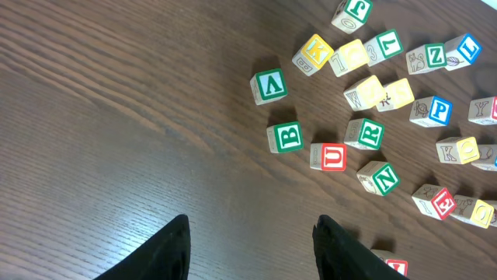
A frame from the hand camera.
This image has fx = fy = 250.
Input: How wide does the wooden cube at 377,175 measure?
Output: roughly 4.1cm
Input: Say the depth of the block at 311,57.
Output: roughly 27.9cm
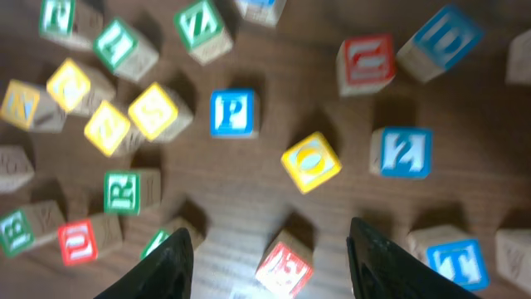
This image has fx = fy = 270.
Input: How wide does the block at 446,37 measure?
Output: roughly 3.0cm
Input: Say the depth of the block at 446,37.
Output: roughly 16.7cm
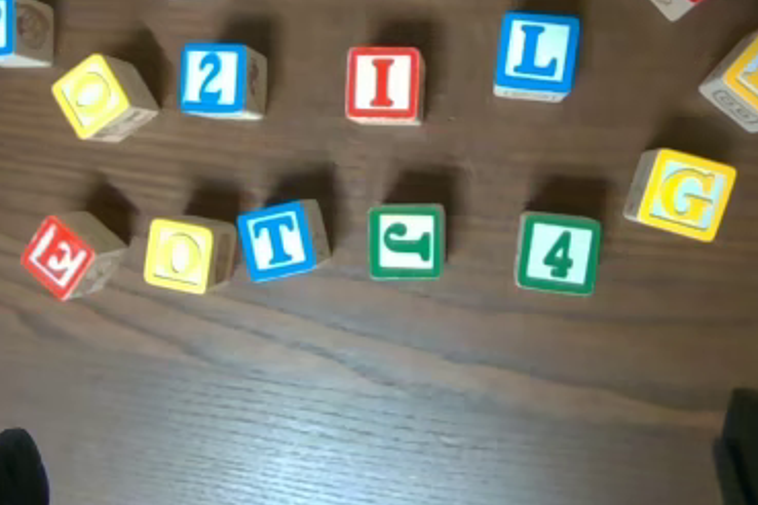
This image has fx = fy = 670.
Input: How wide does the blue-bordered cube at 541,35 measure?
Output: roughly 3.0cm
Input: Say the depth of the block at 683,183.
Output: roughly 25.8cm
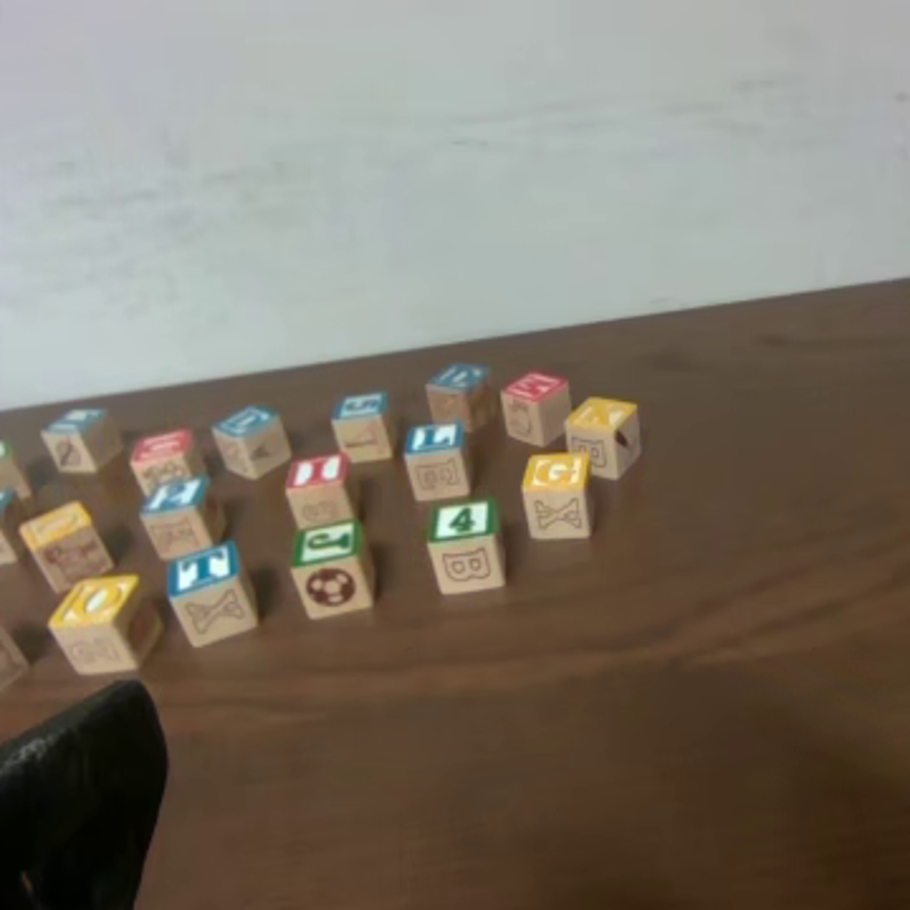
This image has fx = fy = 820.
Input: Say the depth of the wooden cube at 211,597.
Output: roughly 35.6cm
